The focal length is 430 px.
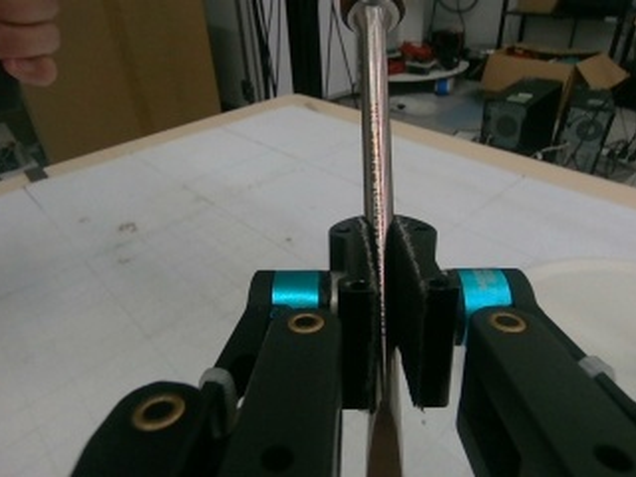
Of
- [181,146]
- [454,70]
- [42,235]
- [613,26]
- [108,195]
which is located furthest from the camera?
[454,70]

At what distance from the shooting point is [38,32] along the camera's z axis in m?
0.204

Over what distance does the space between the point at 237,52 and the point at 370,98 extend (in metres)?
2.305

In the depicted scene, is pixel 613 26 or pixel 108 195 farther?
pixel 613 26

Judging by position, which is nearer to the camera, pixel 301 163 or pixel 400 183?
pixel 400 183

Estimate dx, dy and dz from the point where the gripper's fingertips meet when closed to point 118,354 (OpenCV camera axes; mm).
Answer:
(-139, 67, 166)

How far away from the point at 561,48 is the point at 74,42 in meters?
2.812

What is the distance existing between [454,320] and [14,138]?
7.936 feet

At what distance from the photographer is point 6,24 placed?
197mm

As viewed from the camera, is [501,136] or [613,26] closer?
[501,136]

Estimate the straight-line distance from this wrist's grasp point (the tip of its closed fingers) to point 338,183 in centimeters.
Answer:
34.9

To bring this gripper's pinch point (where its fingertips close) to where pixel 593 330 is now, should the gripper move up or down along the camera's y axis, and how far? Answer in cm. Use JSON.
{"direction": "down", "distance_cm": 4.9}

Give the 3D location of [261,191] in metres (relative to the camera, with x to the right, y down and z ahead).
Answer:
(-0.058, -0.048, 0.451)

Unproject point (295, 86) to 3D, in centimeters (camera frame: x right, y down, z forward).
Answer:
(-7.8, -52.7, 150.0)

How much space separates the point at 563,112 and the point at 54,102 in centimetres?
197.5

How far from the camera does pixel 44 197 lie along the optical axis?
471mm

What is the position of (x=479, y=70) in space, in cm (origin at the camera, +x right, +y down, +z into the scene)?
(116.1, -120.2, 303.8)

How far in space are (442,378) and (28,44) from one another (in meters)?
0.230

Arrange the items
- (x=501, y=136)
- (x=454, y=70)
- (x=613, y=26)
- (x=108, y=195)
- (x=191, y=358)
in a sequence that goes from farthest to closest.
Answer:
(x=454, y=70), (x=613, y=26), (x=501, y=136), (x=108, y=195), (x=191, y=358)

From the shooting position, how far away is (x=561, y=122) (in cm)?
167.0

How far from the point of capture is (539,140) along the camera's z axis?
1.698m

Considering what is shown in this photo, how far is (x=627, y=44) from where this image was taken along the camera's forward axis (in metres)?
2.446

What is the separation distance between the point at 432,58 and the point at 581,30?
931mm

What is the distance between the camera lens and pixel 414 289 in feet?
0.255

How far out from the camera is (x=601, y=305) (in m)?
0.268

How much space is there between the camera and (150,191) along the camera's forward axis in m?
0.467

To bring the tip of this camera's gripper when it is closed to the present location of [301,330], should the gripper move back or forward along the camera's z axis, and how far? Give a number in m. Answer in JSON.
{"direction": "back", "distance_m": 0.043}
